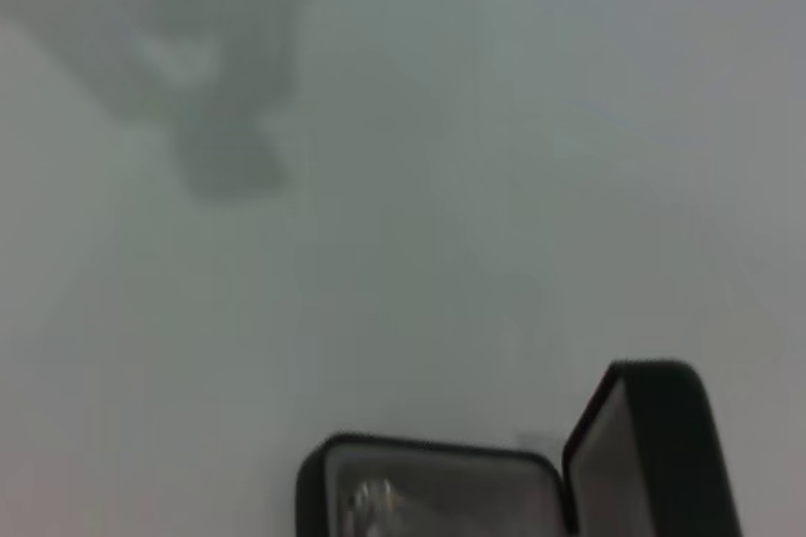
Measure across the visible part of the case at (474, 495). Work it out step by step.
True size ≈ 9.3 cm
Endpoints: (297, 495), (729, 495)
Apparent size = 729 - 297 = 432 px
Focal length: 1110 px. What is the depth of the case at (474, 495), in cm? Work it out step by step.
Depth = focal length * true size / apparent size = 1110 * 9.3 / 432 = 23.9 cm
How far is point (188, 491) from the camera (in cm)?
24.7
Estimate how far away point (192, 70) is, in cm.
30.3
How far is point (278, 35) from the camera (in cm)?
32.4
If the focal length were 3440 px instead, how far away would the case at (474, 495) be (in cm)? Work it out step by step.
Depth = focal length * true size / apparent size = 3440 * 9.3 / 432 = 74.1 cm
